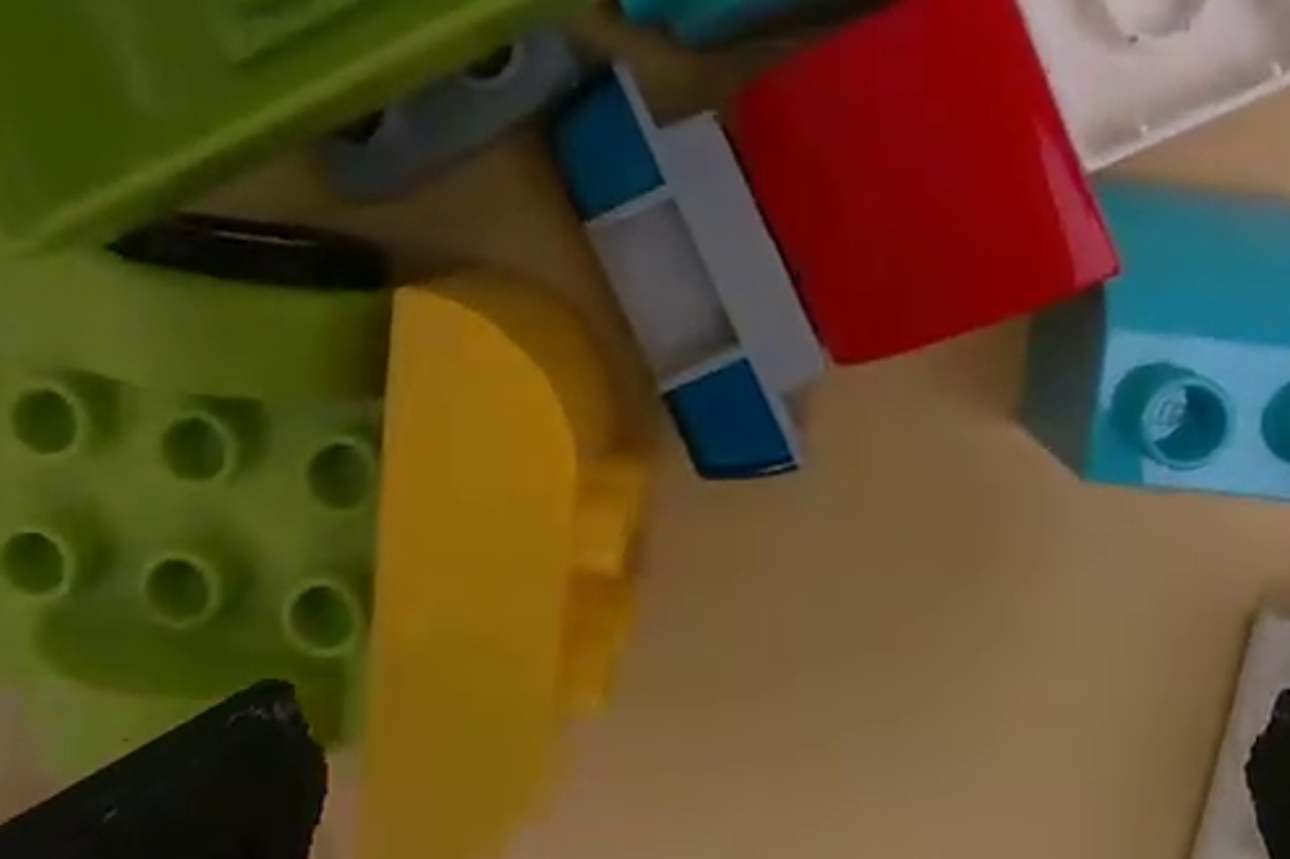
After mirroring the image horizontally, which of the two has the larger x coordinate, the lime-green studded block at (147, 442) or the yellow curved block at (513, 502)? Answer: the lime-green studded block
If the lime-green studded block at (147, 442) is struck on the side facing toward the red block at (907, 157), which way does it get knocked from the camera's view, left or right? Answer: left
When the yellow curved block at (513, 502) is pulled away from the red block at (907, 157), which side of the yellow curved block at (513, 502) goes last, left or right? Answer: right
Scanning this photo from bottom to top, which of the red block at (907, 157) or the lime-green studded block at (147, 442) do you reach last? Answer: the red block
